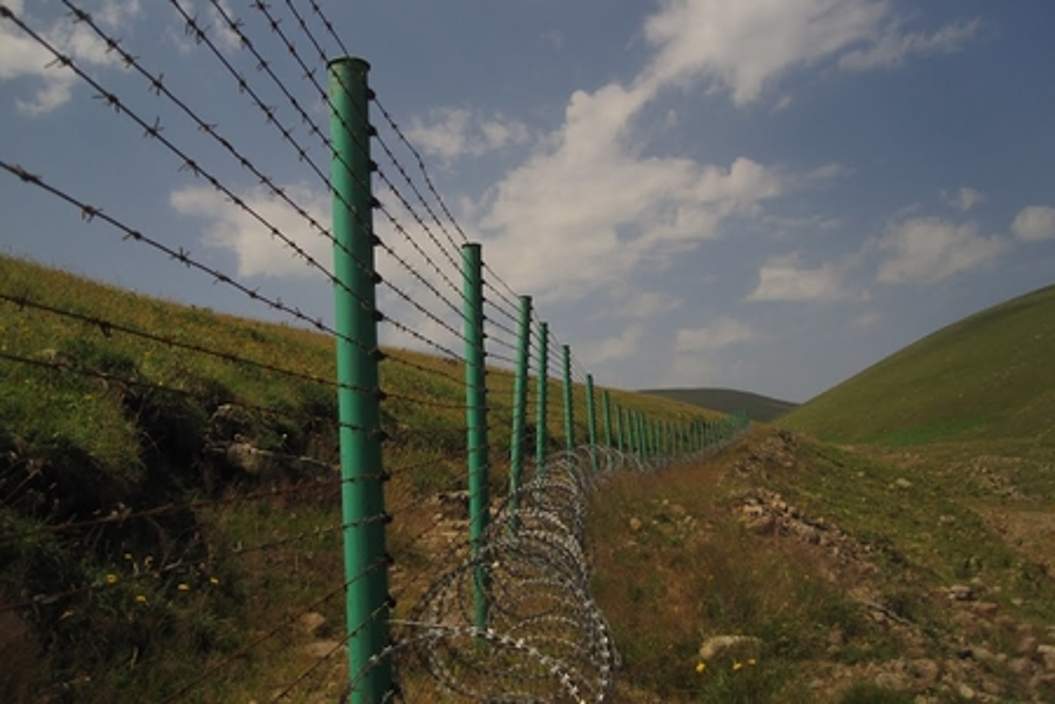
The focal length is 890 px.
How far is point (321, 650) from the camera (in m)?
5.32
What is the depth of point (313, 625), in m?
5.61
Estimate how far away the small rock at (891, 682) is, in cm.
573.8
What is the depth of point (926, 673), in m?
6.11
